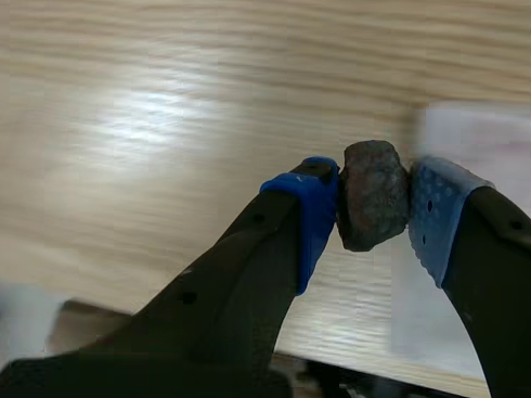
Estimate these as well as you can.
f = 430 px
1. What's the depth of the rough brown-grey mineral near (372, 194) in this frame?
about 5.0 inches
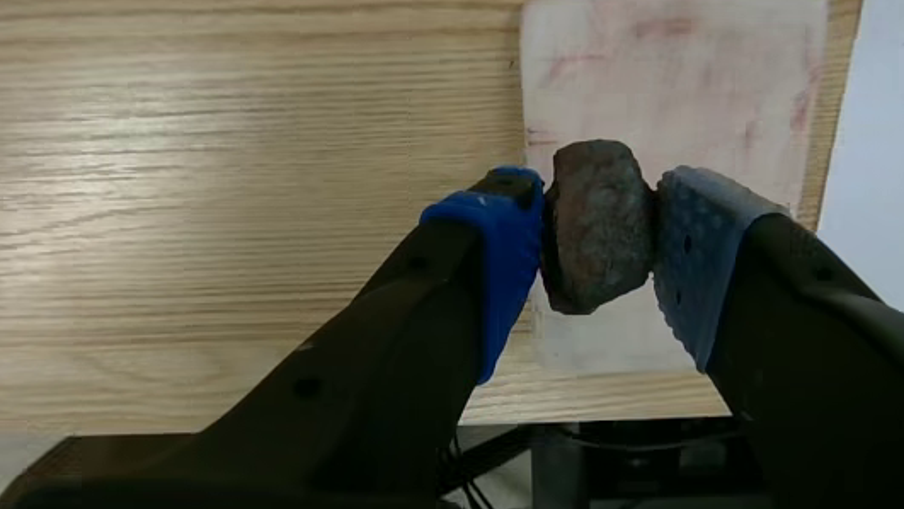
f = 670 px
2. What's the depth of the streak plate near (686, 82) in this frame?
about 5.5 inches
